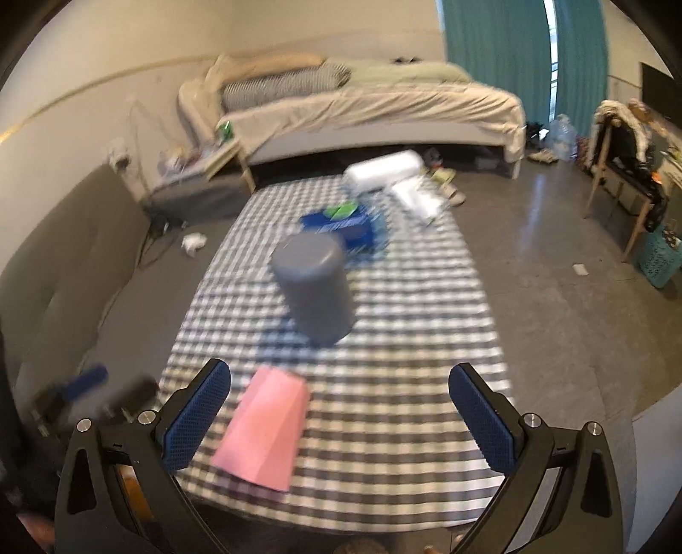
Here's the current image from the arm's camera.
Query: If this picture were rotated 180 degrees, would the white paper roll end up to the right or left of the pink faceted cup located at (263, 428)?
Result: Left
Query: Would 'it's to the left of the pink faceted cup located at (263, 428)' be a correct hint for locating the white paper roll in this photo?
Result: No
Query: If the camera's near clipping plane were pushed steadily outward, which of the pink faceted cup located at (263, 428) or the blue packet located at (341, 224) would get clipped first?
Result: The pink faceted cup
Query: Scanning this photo from bottom to top, which of the pink faceted cup located at (263, 428) or the blue packet located at (341, 224) do you reach last?
Result: The blue packet
